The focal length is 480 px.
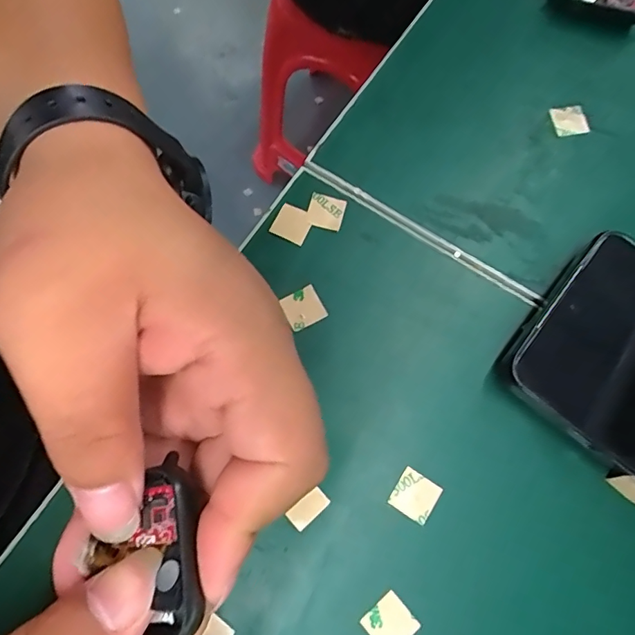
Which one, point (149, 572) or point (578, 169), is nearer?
point (149, 572)

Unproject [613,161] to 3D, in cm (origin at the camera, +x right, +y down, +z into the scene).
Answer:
(13.4, -7.0, 21.9)

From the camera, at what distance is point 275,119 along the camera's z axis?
848 millimetres

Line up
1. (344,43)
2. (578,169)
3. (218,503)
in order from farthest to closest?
(344,43)
(578,169)
(218,503)

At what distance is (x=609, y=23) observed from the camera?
24.5cm

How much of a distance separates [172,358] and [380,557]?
10.6 centimetres

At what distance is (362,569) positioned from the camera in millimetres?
171

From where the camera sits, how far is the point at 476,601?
17.2cm

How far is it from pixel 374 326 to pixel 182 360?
90mm

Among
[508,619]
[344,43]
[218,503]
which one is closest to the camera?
[218,503]

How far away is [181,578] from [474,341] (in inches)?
5.25

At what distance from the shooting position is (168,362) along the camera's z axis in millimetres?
128

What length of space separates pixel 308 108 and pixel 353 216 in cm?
97.1

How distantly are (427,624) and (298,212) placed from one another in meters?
0.164

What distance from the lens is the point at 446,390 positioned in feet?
0.617

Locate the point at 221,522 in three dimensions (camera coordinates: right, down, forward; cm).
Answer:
(-2.4, 5.1, 12.0)

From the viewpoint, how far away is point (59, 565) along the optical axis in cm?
14.1

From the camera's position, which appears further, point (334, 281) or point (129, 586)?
point (334, 281)

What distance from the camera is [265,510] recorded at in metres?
0.121

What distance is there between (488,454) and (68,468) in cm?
14.2

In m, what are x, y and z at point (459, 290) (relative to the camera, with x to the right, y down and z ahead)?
(0.058, -0.011, 0.199)

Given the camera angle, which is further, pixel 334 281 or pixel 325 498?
pixel 334 281

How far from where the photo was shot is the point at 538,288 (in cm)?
20.2
